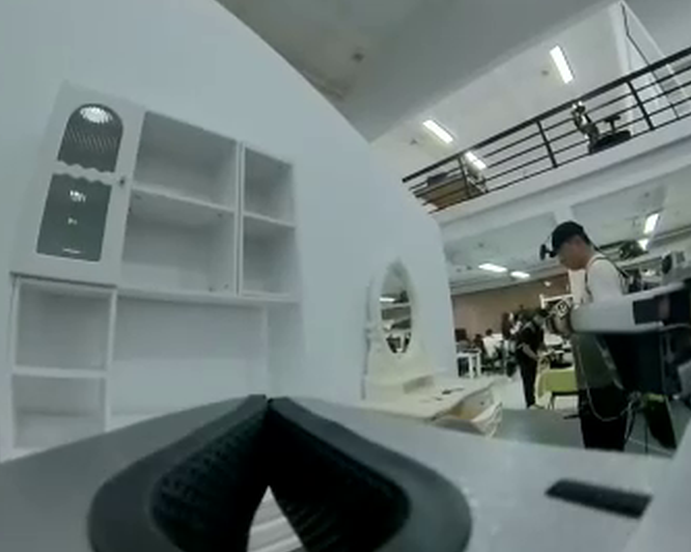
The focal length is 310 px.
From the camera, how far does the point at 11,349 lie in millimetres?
499

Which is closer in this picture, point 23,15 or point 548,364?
point 23,15

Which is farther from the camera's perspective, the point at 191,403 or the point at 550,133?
the point at 550,133

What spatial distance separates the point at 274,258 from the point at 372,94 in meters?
5.032

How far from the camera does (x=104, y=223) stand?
716mm

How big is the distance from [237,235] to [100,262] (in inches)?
19.12

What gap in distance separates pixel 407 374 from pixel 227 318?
1190 mm

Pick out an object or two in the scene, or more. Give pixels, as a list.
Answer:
- person [604, 283]

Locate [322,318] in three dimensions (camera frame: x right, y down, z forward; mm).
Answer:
(-114, 222, 1632)

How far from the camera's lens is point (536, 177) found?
4.251 meters

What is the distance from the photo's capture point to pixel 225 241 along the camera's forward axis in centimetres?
111.0

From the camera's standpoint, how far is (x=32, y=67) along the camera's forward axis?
26.75 inches

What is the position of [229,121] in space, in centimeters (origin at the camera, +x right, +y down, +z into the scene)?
(-56.8, -79.4, 140.5)

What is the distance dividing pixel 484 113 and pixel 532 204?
205.1 cm

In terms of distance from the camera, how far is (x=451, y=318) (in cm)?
285.5

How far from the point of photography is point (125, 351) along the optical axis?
927 millimetres

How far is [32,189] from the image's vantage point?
1.838ft

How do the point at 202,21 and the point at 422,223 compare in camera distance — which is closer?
the point at 202,21
